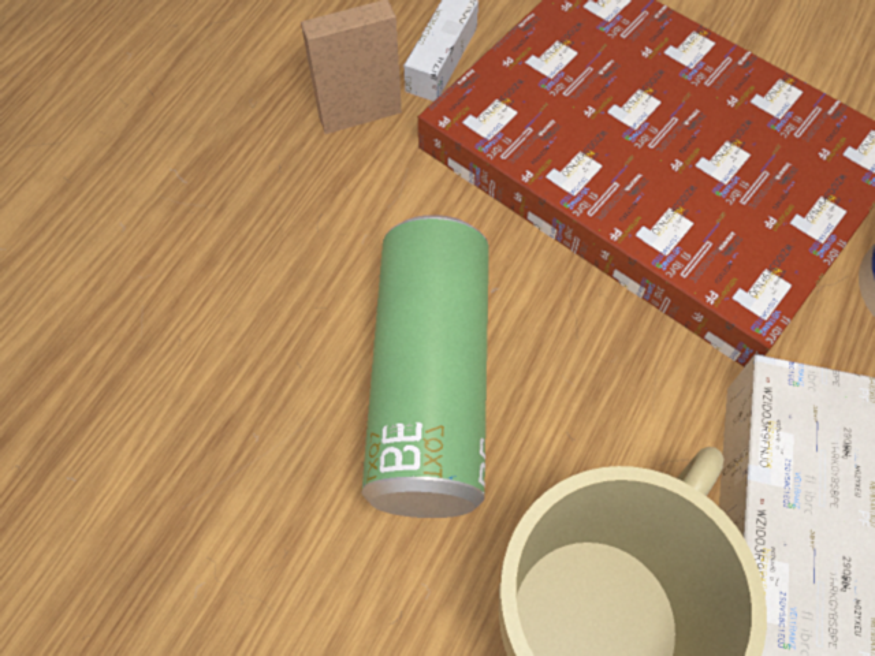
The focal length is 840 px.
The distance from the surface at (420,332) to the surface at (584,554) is 12.3 centimeters.
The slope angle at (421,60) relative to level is 1°.
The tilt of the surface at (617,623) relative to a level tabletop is 0°.
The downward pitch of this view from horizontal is 64°.
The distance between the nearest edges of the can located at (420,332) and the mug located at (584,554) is 2.5 centimeters.
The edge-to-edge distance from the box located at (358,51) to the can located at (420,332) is 9.5 centimeters.
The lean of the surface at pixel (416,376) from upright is 80°.
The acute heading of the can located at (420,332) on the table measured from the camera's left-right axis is 88°.
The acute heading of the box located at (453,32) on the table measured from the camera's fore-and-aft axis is 23°.
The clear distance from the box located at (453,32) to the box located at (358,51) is 0.7 centimeters.
